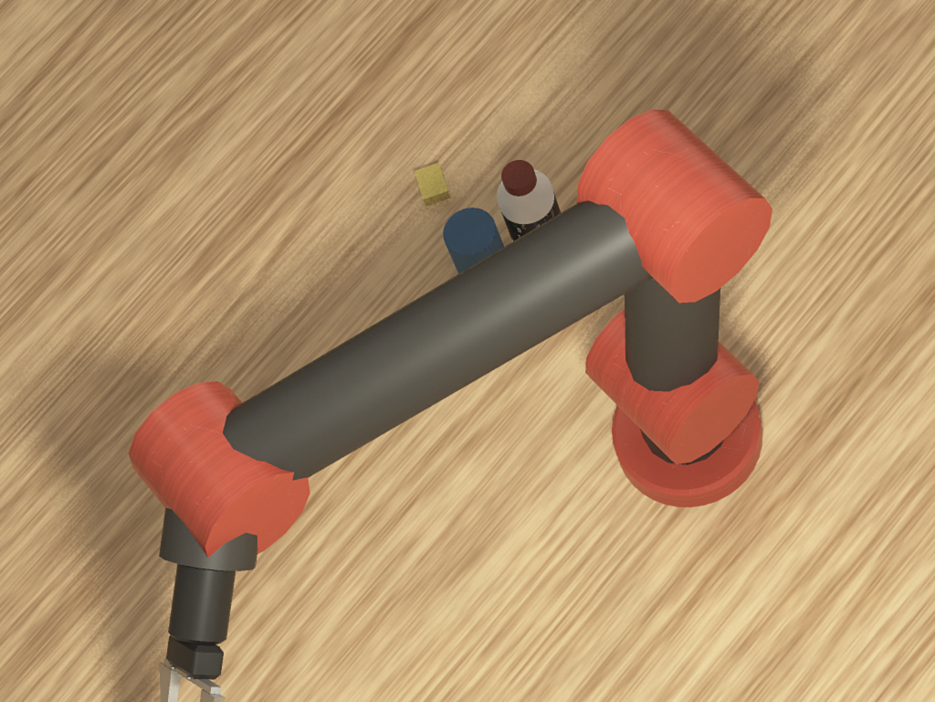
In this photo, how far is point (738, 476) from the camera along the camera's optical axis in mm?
1920

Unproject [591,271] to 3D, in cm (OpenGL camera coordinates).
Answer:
(9.0, 5.8, -162.9)

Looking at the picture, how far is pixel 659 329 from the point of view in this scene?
5.659 feet

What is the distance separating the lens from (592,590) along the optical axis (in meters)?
1.928

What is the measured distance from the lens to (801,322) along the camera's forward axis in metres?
1.999

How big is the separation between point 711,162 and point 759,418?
38.1cm

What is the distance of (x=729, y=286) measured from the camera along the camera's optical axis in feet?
6.654

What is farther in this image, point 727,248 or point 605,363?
point 605,363

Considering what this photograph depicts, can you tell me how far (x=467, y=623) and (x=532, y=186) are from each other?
0.391 m

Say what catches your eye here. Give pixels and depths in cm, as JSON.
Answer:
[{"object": "block", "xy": [432, 184], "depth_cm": 212.2}]

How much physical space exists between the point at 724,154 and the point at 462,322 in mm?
524

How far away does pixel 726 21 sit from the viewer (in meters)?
2.151

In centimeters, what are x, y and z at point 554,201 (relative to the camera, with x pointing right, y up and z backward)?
(7.9, 13.5, -202.9)

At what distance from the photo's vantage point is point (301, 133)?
2.193 meters

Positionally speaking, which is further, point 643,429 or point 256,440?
point 643,429

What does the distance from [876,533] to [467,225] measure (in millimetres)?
452

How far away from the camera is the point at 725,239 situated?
5.293ft

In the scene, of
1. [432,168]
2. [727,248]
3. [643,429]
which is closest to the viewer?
[727,248]
